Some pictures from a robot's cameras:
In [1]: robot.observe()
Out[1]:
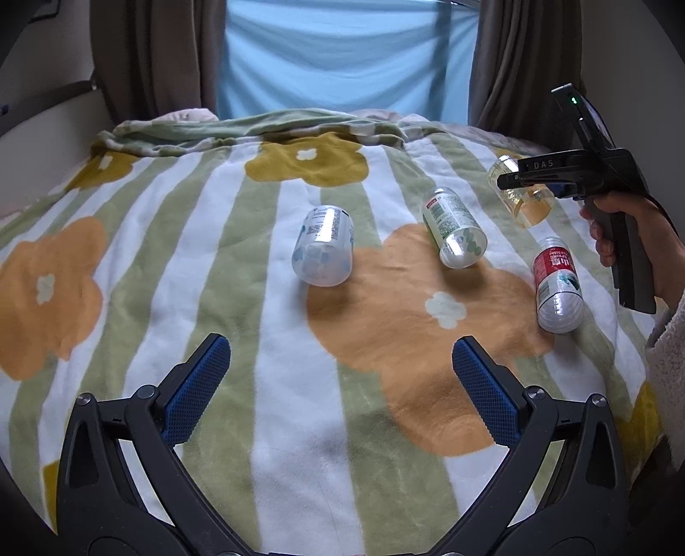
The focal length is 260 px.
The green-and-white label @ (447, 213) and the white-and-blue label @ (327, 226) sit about 14.7 centimeters from each other.
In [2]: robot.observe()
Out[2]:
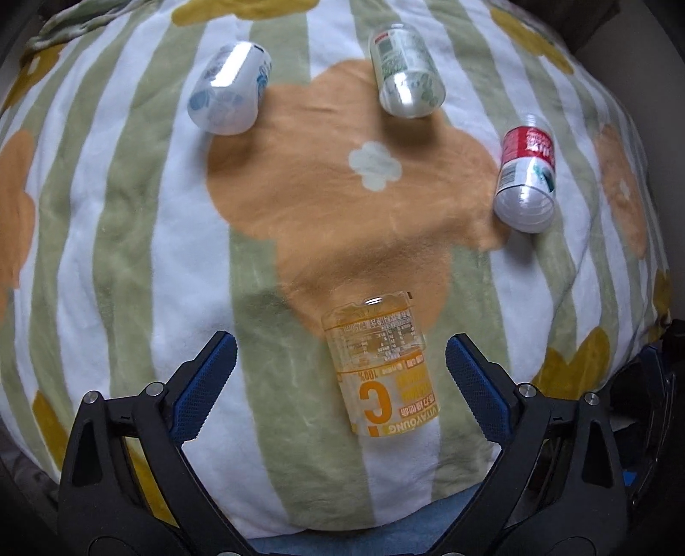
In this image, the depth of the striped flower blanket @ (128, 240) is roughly 16.5 centimeters.
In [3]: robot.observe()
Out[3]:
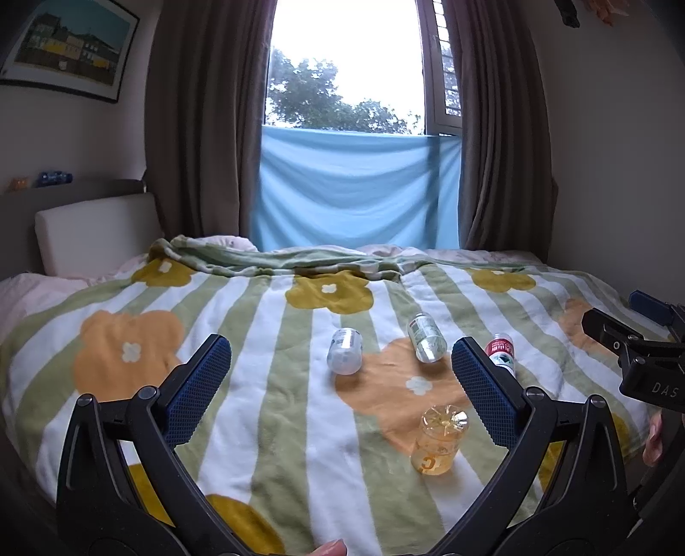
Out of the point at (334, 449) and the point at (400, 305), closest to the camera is the point at (334, 449).
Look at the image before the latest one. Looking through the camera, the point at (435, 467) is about 16.5 centimeters away.
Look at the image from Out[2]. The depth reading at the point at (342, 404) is 17.0 centimeters.
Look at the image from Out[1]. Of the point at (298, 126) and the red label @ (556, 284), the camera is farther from the point at (298, 126).
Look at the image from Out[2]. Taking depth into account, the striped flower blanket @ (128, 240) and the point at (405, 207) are 23.1 centimeters apart.
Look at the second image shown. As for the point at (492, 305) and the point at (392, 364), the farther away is the point at (492, 305).
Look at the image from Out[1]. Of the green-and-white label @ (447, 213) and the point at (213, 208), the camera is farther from the point at (213, 208).
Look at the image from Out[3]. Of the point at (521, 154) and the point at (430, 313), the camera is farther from the point at (521, 154).
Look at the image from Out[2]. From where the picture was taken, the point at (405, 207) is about 20.3 centimeters away.
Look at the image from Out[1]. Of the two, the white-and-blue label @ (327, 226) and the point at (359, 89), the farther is the point at (359, 89).
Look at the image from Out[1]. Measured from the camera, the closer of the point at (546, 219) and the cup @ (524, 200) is the cup @ (524, 200).
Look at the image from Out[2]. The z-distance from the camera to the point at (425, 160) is 21.7 centimeters.
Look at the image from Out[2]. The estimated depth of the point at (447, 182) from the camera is 21.2 centimeters.
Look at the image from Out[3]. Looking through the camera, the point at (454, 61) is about 100.3 centimeters away.
